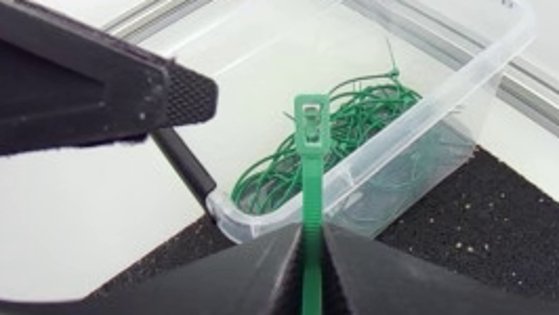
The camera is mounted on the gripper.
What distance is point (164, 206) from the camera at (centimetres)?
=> 51.1cm.
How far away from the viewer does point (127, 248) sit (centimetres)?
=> 48.4cm.
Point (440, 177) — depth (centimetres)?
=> 43.6cm.
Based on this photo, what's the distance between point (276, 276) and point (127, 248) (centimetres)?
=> 45.2cm.
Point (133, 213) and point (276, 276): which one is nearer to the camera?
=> Point (276, 276).
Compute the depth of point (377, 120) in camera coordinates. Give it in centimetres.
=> 46.3cm.
